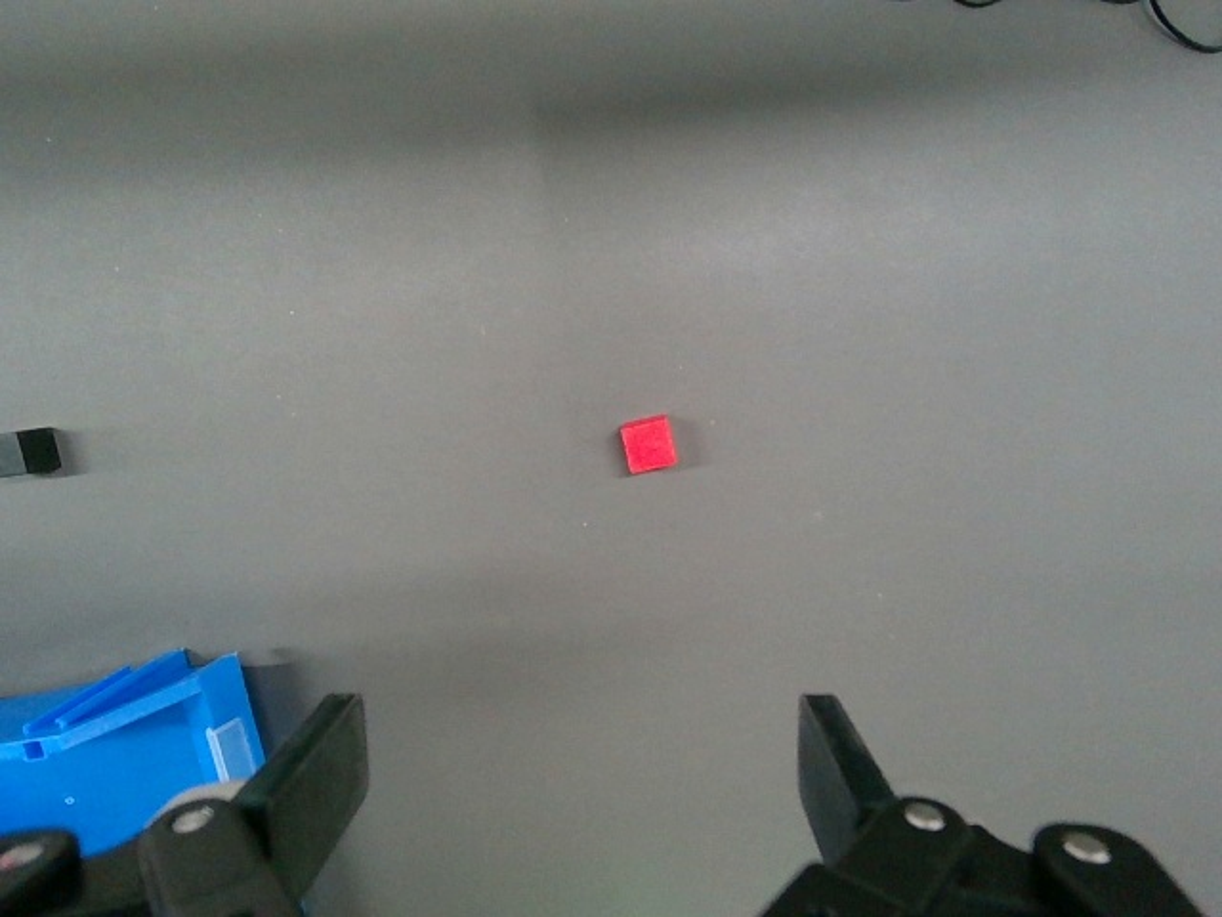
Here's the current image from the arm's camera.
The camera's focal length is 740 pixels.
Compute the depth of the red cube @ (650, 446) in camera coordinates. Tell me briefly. Around 58.2 centimeters.
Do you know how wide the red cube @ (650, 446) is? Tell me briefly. Around 4.3 centimeters across.
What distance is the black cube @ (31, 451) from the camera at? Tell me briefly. It's about 59.1 centimeters away.
